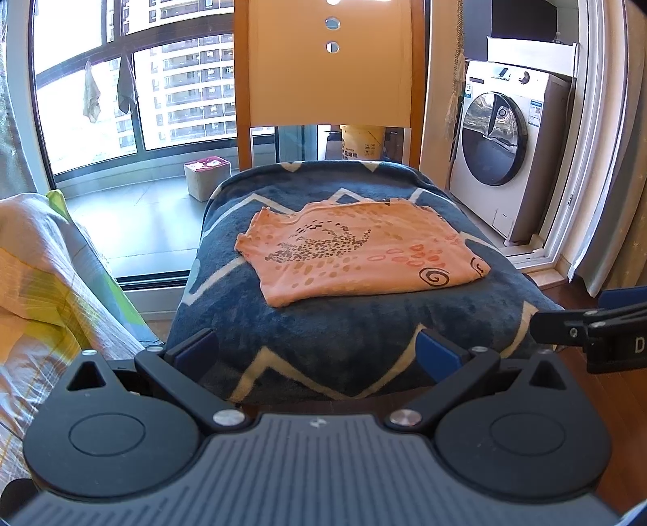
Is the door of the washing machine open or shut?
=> The washing machine's door is shut.
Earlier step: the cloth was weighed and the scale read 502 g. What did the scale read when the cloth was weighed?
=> The scale read 502 g.
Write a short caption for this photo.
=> Orange patterned garment on a zigzag blanket
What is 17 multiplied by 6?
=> 17 multiplied by 6 is 102.
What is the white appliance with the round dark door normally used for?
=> It is normally used for washing clothes.
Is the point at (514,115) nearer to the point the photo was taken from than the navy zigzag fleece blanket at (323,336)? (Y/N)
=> N.
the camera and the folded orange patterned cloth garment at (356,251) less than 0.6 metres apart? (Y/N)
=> Y.
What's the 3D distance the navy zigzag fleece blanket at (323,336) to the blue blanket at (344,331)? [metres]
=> Looks like 0.020 metres.
